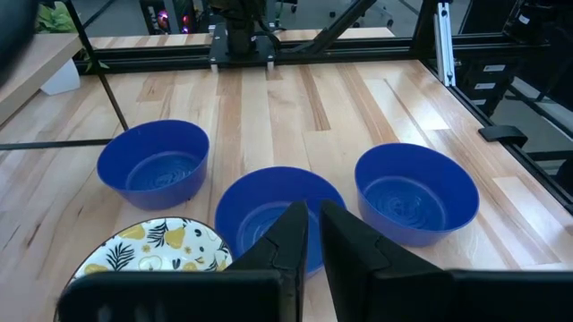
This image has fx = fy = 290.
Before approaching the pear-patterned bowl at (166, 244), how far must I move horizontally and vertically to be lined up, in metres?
0.122 left, then 0.103 down
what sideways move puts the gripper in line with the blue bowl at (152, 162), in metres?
0.193 left
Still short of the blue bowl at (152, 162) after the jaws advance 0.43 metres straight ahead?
no
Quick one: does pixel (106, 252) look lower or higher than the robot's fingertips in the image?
lower
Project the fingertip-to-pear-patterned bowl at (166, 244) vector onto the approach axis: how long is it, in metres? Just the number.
0.125
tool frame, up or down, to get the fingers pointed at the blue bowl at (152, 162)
down
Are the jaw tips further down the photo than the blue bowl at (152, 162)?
yes
